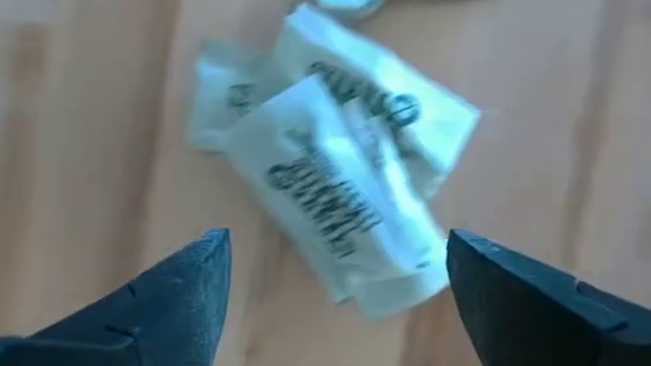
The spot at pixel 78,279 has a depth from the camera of 6 in.
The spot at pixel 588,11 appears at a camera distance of 5 in.
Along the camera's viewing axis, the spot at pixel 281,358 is 5 in out.
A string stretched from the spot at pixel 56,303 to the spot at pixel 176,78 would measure 3 in.
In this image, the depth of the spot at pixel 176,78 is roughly 5 in.
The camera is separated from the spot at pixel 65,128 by 5 in.
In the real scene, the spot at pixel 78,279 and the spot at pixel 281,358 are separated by 3 in, point to point.
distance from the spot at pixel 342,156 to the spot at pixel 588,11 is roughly 3 in
